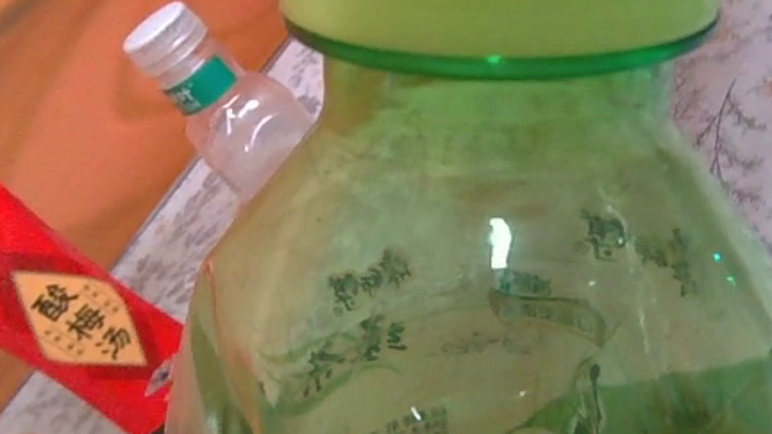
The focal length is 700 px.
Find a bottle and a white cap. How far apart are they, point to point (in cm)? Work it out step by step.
Bottle: pixel (249, 122), depth ~ 37.9 cm
White cap: pixel (172, 33), depth ~ 35.0 cm
Gap across the image ~ 5.3 cm
Depth gap = 37.9 - 35.0 = 2.9 cm
Straight-line distance = sqrt(gap across the image**2 + depth gap**2) = sqrt(5.3**2 + 2.9**2) = 6.0 cm
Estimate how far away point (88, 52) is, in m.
0.599
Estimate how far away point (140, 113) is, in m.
0.635
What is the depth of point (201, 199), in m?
0.567
